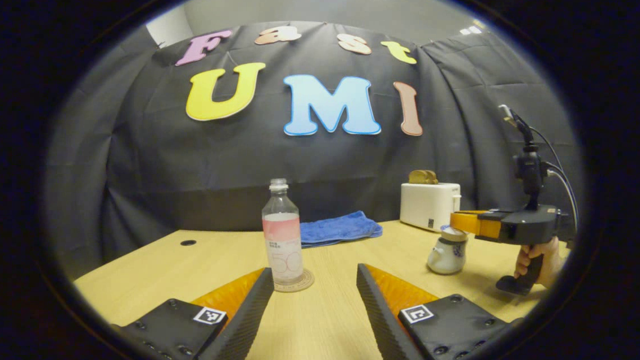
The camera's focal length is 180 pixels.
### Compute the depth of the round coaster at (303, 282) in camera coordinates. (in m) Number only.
0.290

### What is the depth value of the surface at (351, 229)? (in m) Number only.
0.552

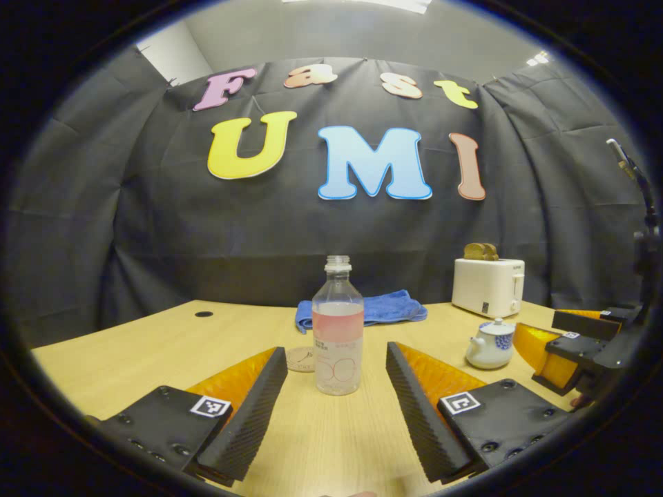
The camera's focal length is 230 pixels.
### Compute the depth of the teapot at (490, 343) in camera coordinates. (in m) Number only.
0.241

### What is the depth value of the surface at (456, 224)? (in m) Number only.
0.680

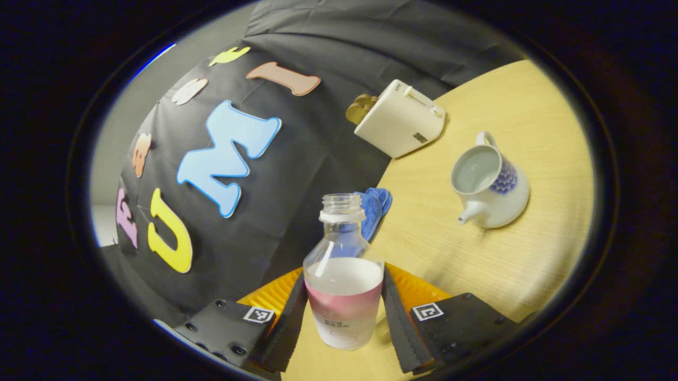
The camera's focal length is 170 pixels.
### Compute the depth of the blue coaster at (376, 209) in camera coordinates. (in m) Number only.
0.404

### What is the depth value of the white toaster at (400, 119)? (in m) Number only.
0.312

